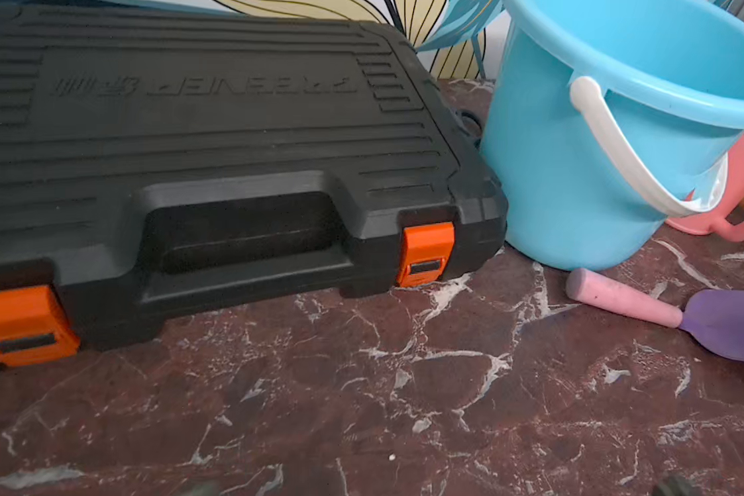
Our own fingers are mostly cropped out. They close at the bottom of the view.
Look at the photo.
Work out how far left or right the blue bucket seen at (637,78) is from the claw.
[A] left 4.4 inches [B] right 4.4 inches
[B]

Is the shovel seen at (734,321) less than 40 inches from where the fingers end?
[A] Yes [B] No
[A]

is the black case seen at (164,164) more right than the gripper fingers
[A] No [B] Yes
[A]

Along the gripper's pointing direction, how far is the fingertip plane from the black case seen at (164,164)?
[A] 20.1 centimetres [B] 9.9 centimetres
[A]

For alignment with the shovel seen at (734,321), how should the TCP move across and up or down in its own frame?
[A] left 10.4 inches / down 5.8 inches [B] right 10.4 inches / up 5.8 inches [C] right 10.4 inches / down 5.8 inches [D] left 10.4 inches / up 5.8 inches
[C]

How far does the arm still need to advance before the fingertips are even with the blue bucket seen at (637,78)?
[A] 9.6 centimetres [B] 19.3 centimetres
[B]

